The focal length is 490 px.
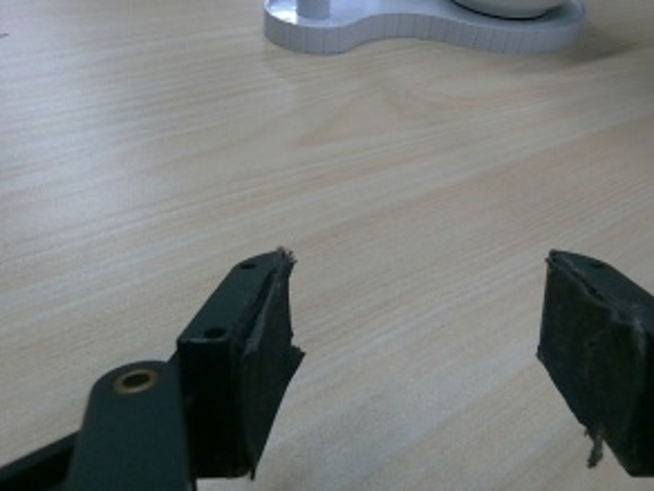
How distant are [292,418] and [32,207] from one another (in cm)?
12.2

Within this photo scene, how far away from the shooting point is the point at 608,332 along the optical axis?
0.073m

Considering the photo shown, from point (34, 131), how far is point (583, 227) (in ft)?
0.759

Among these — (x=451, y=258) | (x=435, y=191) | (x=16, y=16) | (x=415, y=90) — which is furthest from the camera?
(x=16, y=16)

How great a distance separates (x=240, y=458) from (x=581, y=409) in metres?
0.059

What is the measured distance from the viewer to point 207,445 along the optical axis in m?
0.073

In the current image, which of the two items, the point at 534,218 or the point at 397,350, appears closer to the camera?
the point at 397,350

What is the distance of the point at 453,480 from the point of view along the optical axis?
120 mm

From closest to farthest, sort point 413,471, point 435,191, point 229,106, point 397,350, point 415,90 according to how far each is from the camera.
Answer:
1. point 413,471
2. point 397,350
3. point 435,191
4. point 229,106
5. point 415,90

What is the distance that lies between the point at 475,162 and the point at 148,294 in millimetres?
149

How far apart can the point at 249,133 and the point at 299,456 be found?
0.480 feet

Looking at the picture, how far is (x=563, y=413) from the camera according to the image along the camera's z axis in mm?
134

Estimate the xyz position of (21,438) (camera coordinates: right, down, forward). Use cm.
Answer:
(-7.4, 4.7, 12.5)

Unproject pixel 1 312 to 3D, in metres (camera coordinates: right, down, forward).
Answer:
(-0.093, 0.020, 0.150)

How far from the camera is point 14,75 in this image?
244 millimetres

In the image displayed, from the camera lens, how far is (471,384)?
0.140 metres

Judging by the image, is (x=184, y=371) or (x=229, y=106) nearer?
(x=184, y=371)

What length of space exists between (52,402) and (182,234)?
0.066m

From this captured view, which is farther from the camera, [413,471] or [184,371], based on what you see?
[413,471]

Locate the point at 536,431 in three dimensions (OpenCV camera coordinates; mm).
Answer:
(59, 52, 130)

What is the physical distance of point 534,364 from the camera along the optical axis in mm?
145

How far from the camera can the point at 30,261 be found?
6.48 inches

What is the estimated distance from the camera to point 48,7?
30.0 centimetres
